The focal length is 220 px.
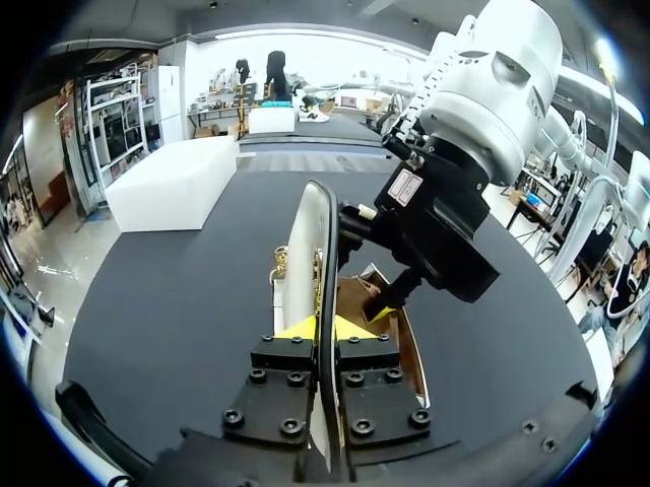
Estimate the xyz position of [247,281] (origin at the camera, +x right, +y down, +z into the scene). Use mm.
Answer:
(-140, 72, 369)

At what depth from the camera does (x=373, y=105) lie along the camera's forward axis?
407.4 cm

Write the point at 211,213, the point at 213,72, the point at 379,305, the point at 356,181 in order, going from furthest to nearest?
the point at 213,72, the point at 356,181, the point at 211,213, the point at 379,305

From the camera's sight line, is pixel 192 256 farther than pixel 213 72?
No

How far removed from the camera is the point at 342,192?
0.666 m

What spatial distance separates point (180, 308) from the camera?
0.301 meters

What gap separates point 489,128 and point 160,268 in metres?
0.546

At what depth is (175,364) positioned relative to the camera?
0.224 meters

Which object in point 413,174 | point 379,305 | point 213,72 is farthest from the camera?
point 213,72

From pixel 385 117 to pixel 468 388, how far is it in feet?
14.467

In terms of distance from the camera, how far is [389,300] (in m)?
0.189

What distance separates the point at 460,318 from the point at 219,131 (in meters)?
5.285

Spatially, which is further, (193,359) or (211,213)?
(211,213)

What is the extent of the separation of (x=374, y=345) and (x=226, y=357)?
0.878ft

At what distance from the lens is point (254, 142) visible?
1111 millimetres

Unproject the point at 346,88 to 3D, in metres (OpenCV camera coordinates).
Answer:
(0.148, -1.019, 1.159)

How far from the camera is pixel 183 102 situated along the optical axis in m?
3.199

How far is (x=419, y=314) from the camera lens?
340 millimetres

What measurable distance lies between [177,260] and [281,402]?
44.9 cm

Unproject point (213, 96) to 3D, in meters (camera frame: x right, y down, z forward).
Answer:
(-2.590, -3.400, 3.680)

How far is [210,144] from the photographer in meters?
0.577

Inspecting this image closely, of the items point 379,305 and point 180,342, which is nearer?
point 379,305

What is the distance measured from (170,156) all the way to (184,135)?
447.2 centimetres
